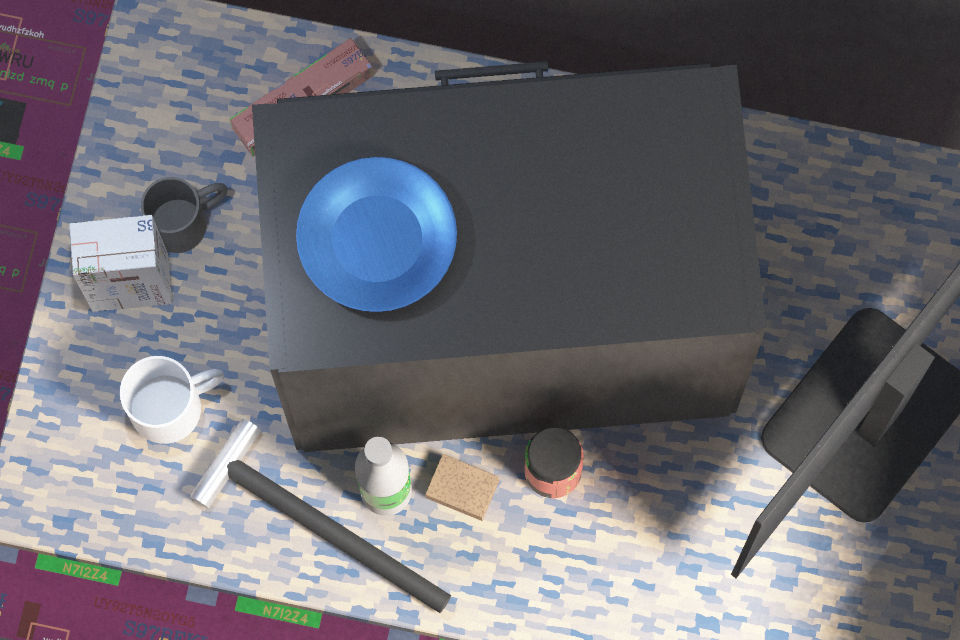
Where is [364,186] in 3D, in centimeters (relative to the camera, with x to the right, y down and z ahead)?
(-12.2, -14.1, 311.2)

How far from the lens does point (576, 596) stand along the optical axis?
3421 mm

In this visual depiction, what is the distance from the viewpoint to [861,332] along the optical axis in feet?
11.438

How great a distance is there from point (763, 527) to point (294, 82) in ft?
2.860

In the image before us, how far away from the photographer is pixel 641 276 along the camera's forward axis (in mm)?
3094

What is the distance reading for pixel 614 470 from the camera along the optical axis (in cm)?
345.7

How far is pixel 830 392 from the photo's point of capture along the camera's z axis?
11.379 ft

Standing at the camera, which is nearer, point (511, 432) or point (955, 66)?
point (511, 432)

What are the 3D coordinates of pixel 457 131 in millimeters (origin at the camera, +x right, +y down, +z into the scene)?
(-24, -201, 3135)

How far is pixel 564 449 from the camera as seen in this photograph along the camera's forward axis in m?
3.355

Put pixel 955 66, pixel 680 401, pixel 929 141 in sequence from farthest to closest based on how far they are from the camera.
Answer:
pixel 929 141, pixel 955 66, pixel 680 401

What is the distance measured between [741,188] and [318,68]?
657mm

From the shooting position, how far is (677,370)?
10.559 feet

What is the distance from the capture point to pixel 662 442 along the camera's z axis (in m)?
3.465

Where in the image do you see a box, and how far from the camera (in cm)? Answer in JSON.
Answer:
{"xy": [120, 263], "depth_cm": 334.9}

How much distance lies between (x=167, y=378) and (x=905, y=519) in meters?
0.883

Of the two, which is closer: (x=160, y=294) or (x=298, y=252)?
(x=298, y=252)

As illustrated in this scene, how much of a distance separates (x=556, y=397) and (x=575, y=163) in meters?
0.306
